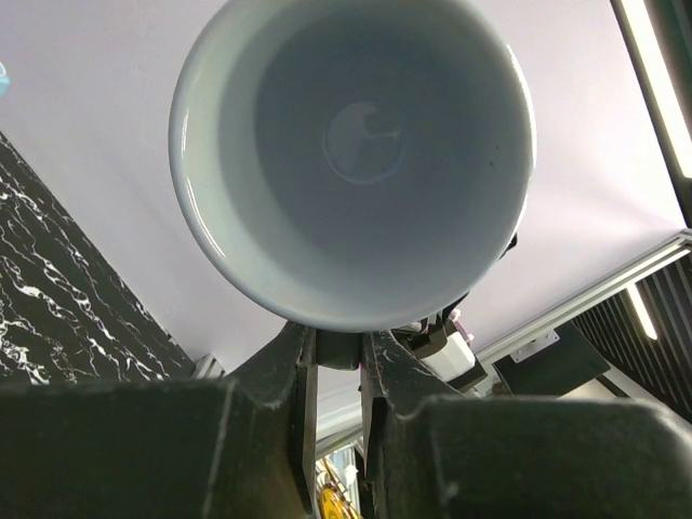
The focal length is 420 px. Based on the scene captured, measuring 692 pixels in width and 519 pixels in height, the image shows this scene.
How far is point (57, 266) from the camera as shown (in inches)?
22.92

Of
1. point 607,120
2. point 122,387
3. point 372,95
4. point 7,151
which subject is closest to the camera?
point 122,387

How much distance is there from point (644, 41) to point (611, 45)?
1.825 m

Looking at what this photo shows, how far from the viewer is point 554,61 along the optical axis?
0.696 meters

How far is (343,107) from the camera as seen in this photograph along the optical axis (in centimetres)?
13.3

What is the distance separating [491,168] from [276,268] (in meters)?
0.065

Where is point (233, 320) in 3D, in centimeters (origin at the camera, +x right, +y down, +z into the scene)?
(-22.2, 11.1, 81.8)

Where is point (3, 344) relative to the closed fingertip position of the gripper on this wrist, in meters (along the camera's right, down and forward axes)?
(-0.366, 0.067, 0.296)

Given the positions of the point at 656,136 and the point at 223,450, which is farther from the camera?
the point at 656,136

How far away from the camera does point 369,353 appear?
0.332 ft

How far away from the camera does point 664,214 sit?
31.53 inches

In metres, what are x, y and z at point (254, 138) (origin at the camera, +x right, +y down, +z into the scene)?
(-0.028, -0.038, 0.127)

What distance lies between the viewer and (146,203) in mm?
741

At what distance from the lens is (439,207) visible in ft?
0.408

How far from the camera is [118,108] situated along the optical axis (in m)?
0.696

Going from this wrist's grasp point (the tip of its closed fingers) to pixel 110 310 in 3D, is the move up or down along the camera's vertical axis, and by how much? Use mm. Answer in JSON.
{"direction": "down", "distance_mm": 52}

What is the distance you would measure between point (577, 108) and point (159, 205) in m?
0.752

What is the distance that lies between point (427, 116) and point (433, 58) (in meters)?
0.017

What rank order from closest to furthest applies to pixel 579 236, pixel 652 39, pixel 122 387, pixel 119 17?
1. pixel 122 387
2. pixel 119 17
3. pixel 579 236
4. pixel 652 39

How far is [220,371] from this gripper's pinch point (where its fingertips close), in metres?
0.744

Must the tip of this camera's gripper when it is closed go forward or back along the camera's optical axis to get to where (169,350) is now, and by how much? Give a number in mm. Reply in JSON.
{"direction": "forward", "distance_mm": 564}

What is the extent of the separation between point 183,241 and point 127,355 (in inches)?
9.20

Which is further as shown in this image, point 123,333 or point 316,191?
point 123,333

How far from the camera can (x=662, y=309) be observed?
320.6 centimetres

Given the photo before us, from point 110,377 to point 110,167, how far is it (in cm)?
36.9

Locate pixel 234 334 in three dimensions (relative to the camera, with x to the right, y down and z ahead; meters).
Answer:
(-0.223, 0.140, 0.827)
